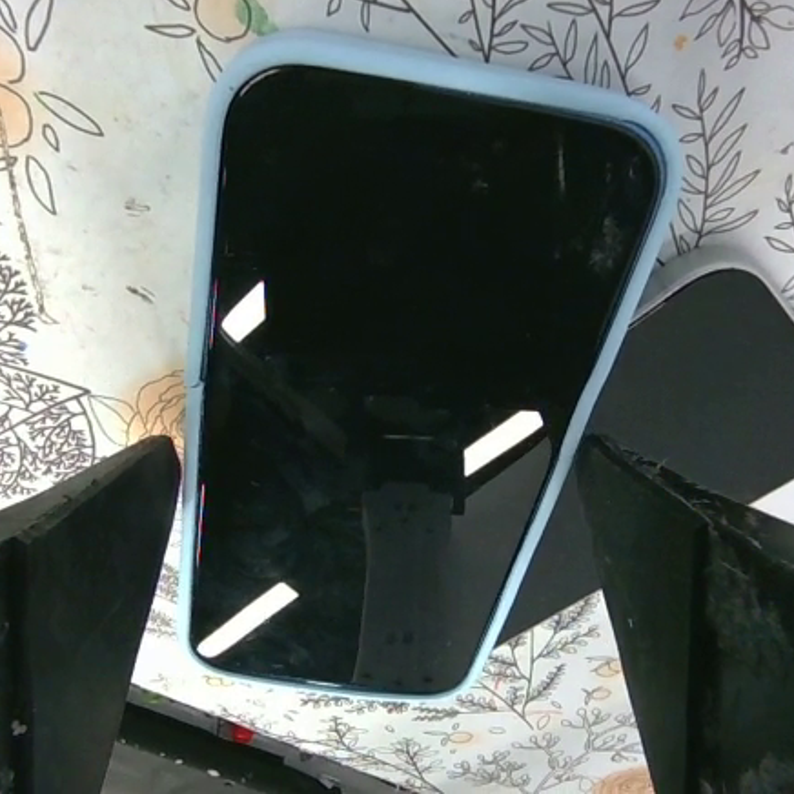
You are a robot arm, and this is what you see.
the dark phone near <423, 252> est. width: 7.3 centimetres
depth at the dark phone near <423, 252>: 12.3 centimetres
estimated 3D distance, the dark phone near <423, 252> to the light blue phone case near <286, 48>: 3.9 centimetres
